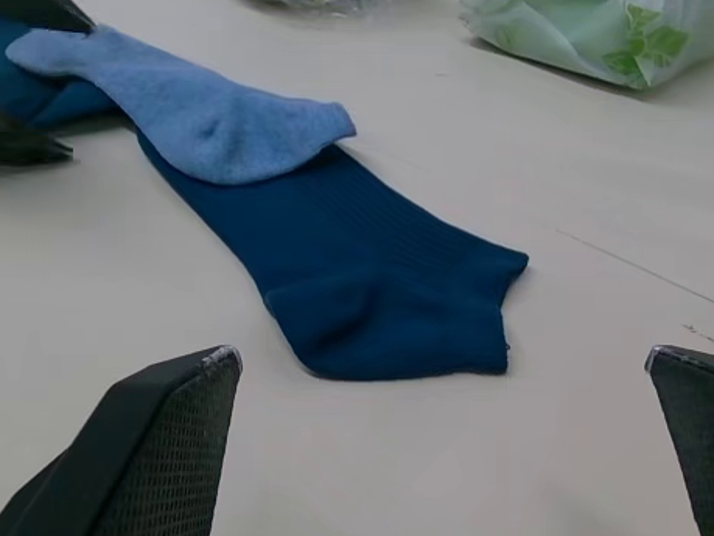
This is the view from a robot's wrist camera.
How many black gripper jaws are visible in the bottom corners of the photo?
Two

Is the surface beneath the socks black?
No, the surface is pale.

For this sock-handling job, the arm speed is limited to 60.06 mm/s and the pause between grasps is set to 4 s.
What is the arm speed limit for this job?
The arm speed limit is 60.06 mm/s.

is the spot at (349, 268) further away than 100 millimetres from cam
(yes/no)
yes

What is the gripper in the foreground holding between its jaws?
Nothing

